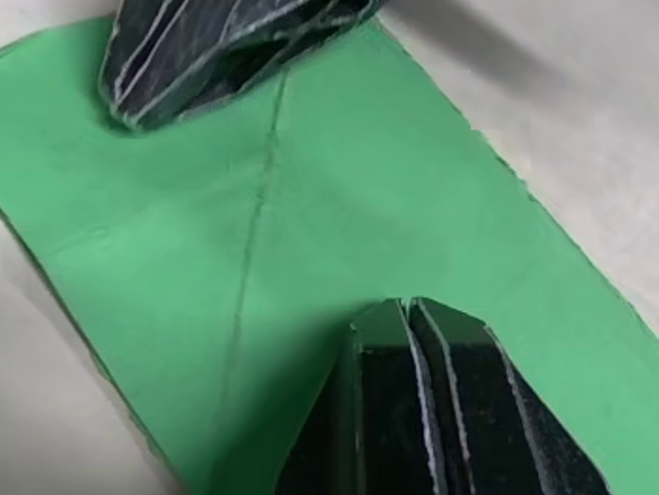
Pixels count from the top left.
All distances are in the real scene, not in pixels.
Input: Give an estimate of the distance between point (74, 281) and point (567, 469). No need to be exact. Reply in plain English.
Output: A straight line from point (74, 281) to point (567, 469) would be 6 cm long.
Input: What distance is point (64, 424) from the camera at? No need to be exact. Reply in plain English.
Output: Point (64, 424) sits 9 cm from the camera.
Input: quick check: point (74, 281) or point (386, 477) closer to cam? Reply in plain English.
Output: Of point (74, 281) and point (386, 477), the one in front from the camera's view is point (386, 477).
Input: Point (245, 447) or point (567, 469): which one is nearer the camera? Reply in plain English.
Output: Of point (245, 447) and point (567, 469), the shallower in depth is point (567, 469).
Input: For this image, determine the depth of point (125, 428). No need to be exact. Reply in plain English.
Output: Relative to the camera, point (125, 428) sits at a depth of 9 cm.
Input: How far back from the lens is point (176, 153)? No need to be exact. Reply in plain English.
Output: From the viewpoint of this photo, point (176, 153) is 11 cm away.
